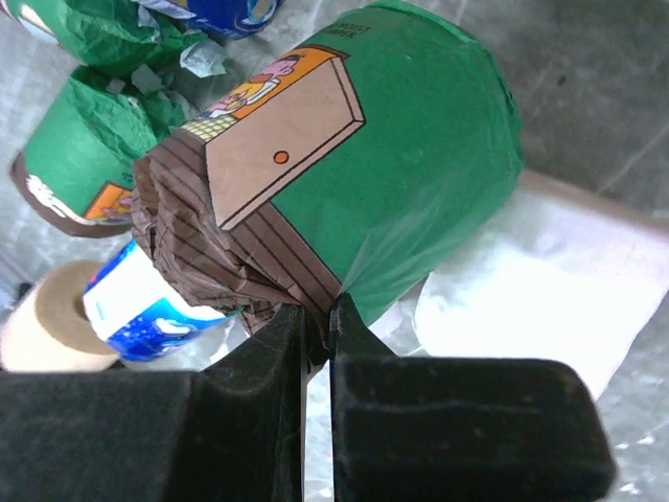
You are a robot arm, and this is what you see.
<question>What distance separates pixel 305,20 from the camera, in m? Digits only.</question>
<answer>0.318</answer>
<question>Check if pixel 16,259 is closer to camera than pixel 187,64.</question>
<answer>No.</answer>
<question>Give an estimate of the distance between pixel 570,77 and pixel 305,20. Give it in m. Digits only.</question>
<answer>0.196</answer>
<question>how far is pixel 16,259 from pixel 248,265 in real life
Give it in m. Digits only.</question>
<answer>0.650</answer>
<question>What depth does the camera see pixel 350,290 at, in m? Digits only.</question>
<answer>0.136</answer>
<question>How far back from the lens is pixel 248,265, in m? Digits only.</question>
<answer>0.126</answer>
